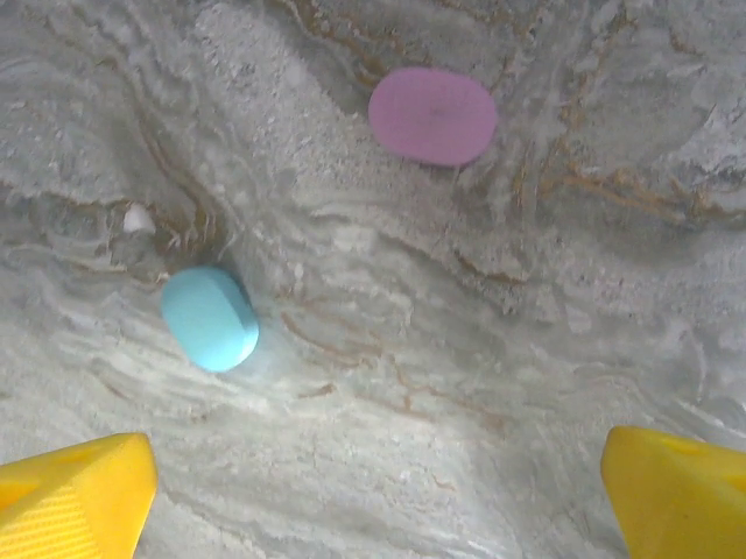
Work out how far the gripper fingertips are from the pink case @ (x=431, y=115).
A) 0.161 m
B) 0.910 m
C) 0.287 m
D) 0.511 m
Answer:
A
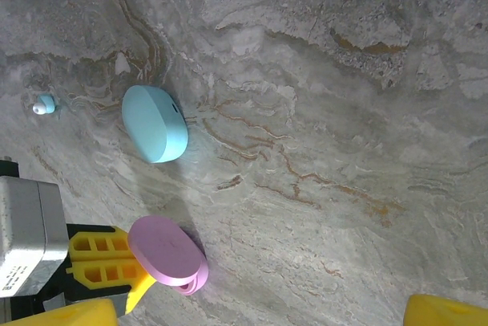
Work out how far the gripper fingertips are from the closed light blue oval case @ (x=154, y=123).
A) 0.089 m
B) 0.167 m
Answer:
B
